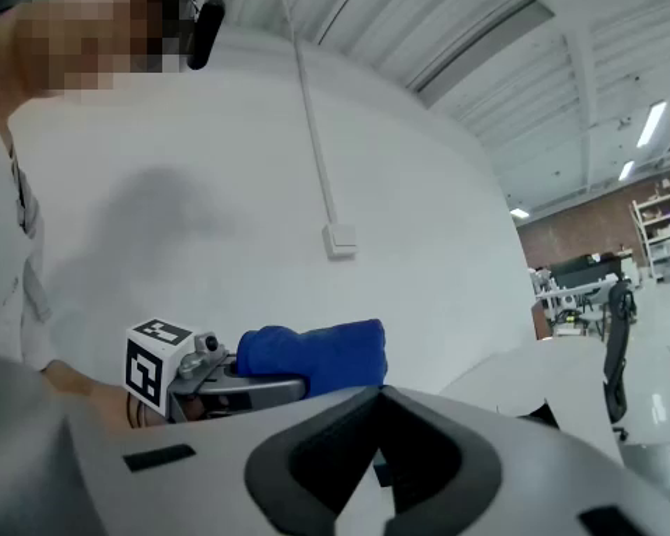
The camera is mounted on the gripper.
Please tell me whether the spot at [505, 238] or the spot at [427, 244] is farther from the camera.
A) the spot at [505, 238]
B) the spot at [427, 244]
-> A)
Can you tell how far the spot at [312, 182] is from the camera?
A) 106.4 cm
B) 38.2 cm
C) 63.7 cm
-> C)
How far is the spot at [206, 234] from where the picture was taken?
A) 30.3 cm
B) 19.5 cm
C) 72.9 cm
D) 47.0 cm
-> D)
The spot at [402, 93] is it farther from camera than the spot at [507, 115]?
A) Yes
B) No
-> B)
If I'm looking through this camera, how far away is the spot at [497, 403]?
A) 41.3 cm
B) 18.8 cm
C) 90.7 cm
D) 199.2 cm
-> A)
